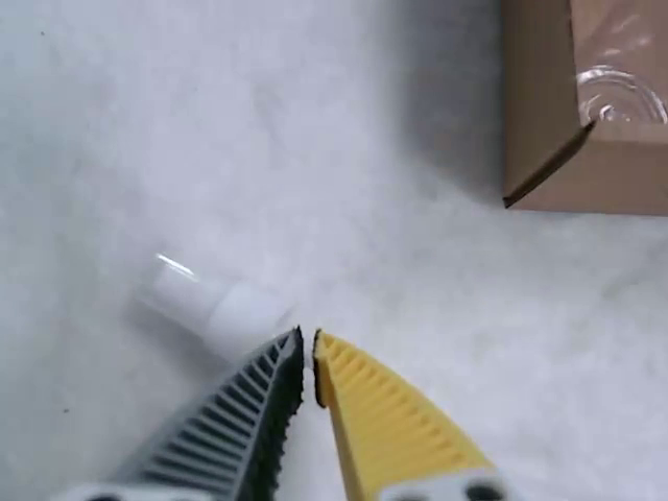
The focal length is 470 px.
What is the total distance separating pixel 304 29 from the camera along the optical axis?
16.4 cm

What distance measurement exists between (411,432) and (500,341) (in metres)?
0.064

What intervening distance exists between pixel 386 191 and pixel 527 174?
0.141 feet

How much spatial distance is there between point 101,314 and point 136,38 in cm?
9.8

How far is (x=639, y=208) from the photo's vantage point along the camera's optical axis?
0.140 metres

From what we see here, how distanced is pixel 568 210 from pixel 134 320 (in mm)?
141

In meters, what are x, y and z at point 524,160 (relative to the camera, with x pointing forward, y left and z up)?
(0.134, -0.054, 0.027)

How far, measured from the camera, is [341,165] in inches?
6.12

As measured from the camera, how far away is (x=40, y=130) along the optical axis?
0.542ft

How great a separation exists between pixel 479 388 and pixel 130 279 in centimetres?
11.5

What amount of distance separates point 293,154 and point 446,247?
0.059 m

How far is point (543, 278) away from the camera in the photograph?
0.146 m

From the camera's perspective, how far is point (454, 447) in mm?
87

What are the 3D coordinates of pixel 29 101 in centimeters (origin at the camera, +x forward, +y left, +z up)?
(16.5, 10.6, 5.3)

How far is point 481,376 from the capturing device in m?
0.142

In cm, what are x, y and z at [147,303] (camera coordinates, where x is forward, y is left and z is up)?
(15.3, 6.0, -1.6)

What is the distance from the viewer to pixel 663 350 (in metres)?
0.141

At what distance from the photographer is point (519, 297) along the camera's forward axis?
0.145m
